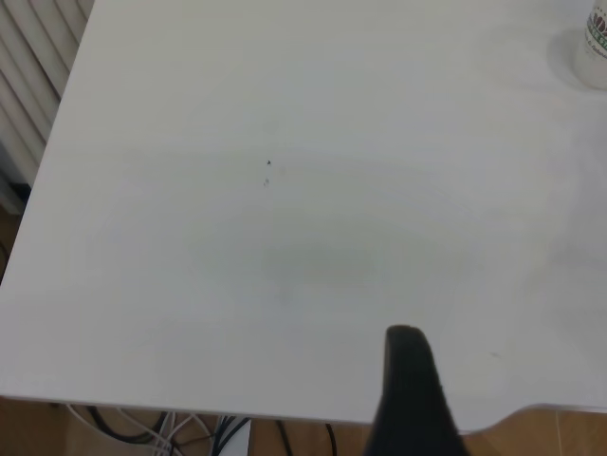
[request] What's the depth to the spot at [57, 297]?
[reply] 20.7 in
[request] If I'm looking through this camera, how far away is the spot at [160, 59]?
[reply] 25.5 in
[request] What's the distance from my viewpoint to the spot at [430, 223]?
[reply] 21.5 in
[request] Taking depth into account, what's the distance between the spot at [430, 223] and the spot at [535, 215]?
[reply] 3.8 in
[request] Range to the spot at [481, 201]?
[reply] 21.8 in
